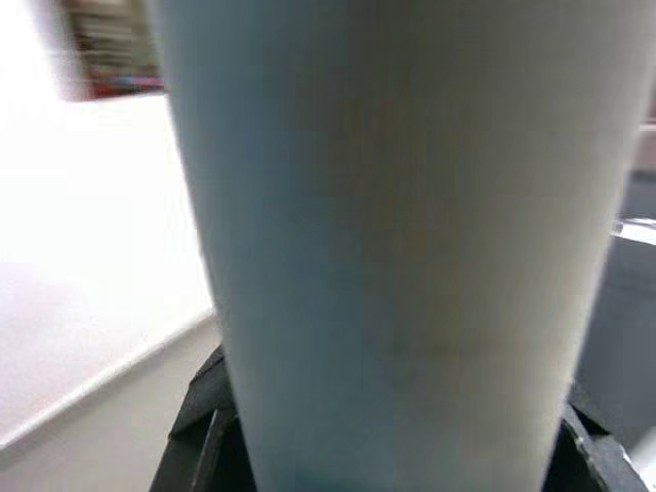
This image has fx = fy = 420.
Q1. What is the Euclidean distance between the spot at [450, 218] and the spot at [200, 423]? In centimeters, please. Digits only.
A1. 5.1

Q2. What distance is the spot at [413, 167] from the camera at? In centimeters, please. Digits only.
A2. 4.1

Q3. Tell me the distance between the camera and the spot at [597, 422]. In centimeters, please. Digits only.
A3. 6.5

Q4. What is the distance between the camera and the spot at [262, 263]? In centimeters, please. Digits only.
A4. 4.8

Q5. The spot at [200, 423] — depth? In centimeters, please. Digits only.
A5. 6.6

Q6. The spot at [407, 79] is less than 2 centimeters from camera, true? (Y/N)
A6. N.

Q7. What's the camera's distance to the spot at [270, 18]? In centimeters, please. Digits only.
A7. 3.7

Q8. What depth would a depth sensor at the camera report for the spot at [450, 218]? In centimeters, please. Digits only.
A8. 4.3

